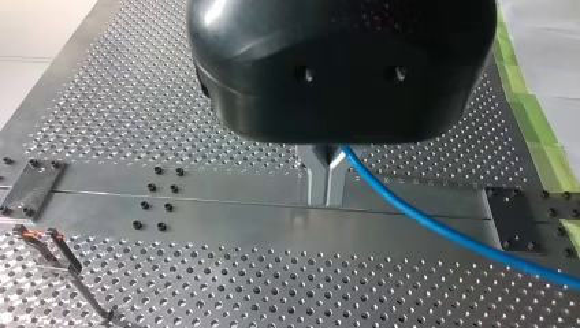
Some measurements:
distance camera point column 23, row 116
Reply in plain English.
Point column 23, row 116 appears at a camera distance of 64.2 cm.
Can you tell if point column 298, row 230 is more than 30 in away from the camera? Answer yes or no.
No
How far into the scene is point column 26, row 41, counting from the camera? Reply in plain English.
The z-distance from the camera to point column 26, row 41 is 177.6 cm.
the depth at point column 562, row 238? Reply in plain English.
Point column 562, row 238 is at a depth of 51.7 cm.
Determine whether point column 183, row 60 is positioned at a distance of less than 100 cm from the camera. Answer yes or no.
Yes
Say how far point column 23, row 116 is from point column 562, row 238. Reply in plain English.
Taking depth into account, point column 23, row 116 and point column 562, row 238 are 77.9 cm apart.
